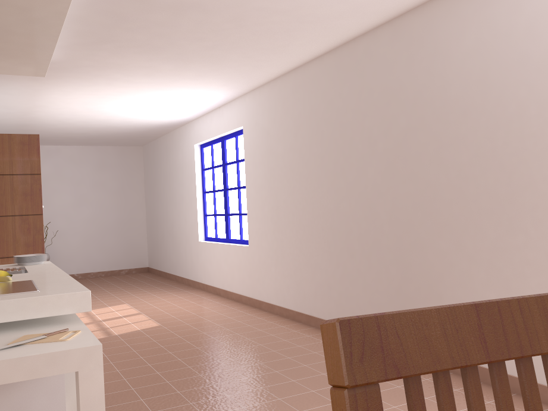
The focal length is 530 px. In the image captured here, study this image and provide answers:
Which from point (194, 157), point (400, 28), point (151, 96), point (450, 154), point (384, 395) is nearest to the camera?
point (384, 395)

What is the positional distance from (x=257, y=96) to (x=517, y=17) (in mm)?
3301

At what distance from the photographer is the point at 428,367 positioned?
1.50 feet

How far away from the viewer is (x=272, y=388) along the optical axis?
133 inches

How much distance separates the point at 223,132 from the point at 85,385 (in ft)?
16.5

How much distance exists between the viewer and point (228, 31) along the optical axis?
3.97 meters

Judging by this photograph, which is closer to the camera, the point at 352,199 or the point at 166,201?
the point at 352,199

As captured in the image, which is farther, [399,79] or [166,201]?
[166,201]

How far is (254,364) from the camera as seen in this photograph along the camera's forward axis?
3914mm

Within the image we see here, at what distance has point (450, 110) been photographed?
3.46m

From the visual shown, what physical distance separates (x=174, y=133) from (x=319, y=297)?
15.3ft

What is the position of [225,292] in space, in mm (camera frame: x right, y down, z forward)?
(-634, 1150, 6928)

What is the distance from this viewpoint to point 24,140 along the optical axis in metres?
5.14

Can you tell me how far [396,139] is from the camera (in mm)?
3929

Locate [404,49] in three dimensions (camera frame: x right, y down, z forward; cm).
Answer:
(94, -113, 381)

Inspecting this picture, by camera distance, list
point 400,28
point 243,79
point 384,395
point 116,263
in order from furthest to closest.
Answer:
1. point 116,263
2. point 243,79
3. point 400,28
4. point 384,395

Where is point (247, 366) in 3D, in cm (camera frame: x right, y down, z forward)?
(-20, 118, 387)

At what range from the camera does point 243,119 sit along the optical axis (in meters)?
6.25

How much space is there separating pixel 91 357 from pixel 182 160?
6.42 metres

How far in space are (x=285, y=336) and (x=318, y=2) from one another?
279 centimetres

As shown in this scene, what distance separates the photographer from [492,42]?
10.4 ft

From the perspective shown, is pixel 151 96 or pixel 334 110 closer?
pixel 334 110

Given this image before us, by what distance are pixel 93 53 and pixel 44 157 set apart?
233 inches
